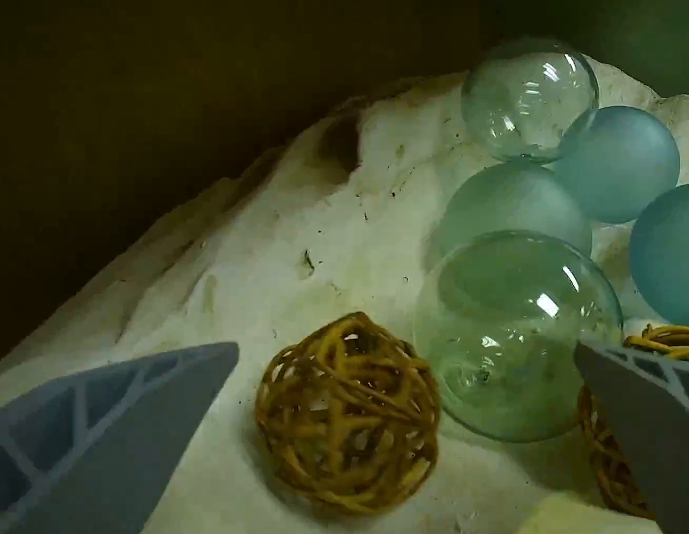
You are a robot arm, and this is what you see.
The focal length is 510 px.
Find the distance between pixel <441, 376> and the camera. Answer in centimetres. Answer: 26.4 cm
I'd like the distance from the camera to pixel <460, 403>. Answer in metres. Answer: 0.257 m
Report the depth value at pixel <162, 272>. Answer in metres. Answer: 0.262 m
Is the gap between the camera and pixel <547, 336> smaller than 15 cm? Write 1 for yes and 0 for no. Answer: 0
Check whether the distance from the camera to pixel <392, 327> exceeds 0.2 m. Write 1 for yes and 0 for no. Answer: 1
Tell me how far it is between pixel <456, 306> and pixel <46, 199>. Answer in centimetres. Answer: 24.8 cm
